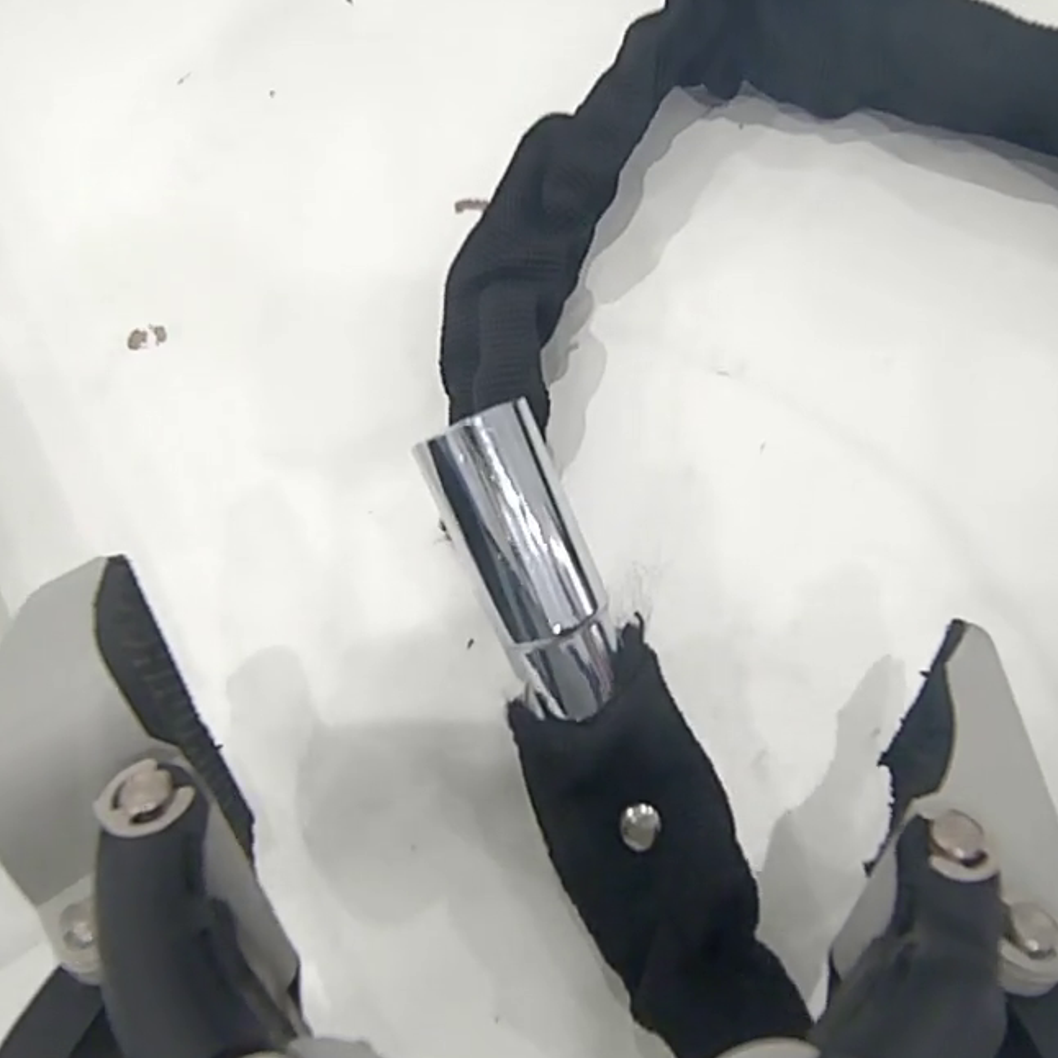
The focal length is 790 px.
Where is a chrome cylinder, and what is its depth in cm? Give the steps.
Position in the image: (490, 472)
Edge pixels: (467, 418), (589, 717)
Size in pixels = sqrt((589 - 467)^2 + (717 - 418)^2) = 323 px
Real size: about 4.7 cm
Distance from the camera = focal length * real size / size in pixels = 790 * 4.7 / 323 = 11.5 cm
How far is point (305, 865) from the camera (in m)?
0.143
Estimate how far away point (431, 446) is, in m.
0.112
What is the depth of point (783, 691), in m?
0.142
